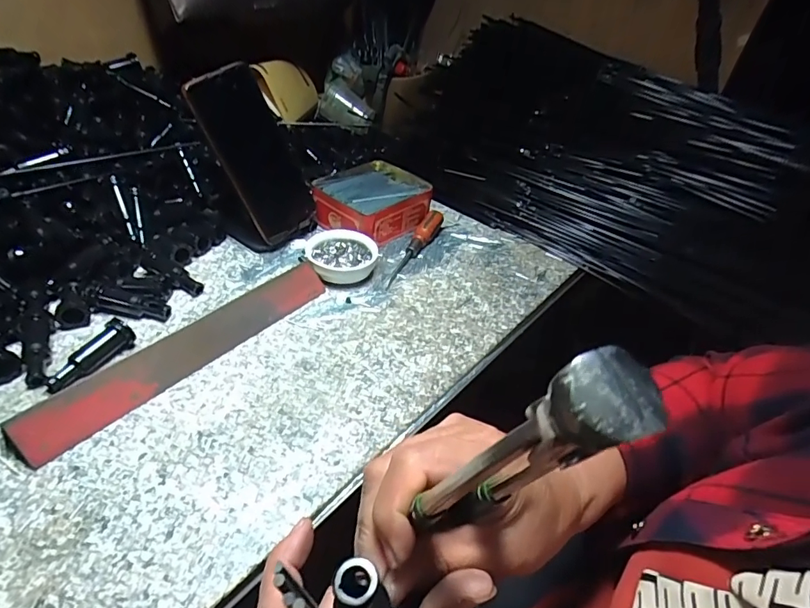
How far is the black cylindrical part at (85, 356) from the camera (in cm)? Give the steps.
Edge pixels: (47, 390), (130, 327)
Physical size parallel to the image plane ~ 7.9 cm
Size in pixels = sqrt((130 - 47)**2 + (390 - 327)**2) = 104 px
Focal length ~ 470 px
Distance from the camera = focal length * physical size / size in pixels = 470 * 7.9 / 104 = 35.7 cm
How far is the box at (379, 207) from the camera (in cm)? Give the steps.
Edge pixels: (312, 197), (432, 197)
Physical size parallel to the image plane ~ 14.4 cm
Size in pixels = 432 - 312 = 120 px
Distance from the camera = focal length * physical size / size in pixels = 470 * 14.4 / 120 = 56.4 cm
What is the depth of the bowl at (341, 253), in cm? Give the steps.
Edge pixels: (304, 255), (379, 255)
Physical size parallel to the image plane ~ 7.8 cm
Size in pixels = 379 - 304 = 75 px
Distance from the camera = focal length * physical size / size in pixels = 470 * 7.8 / 75 = 48.9 cm
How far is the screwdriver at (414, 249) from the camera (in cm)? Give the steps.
Edge pixels: (442, 213), (386, 284)
Physical size parallel to the image plane ~ 10.2 cm
Size in pixels = sqrt((442 - 386)**2 + (284 - 213)**2) = 90 px
Distance from the camera = focal length * physical size / size in pixels = 470 * 10.2 / 90 = 53.3 cm
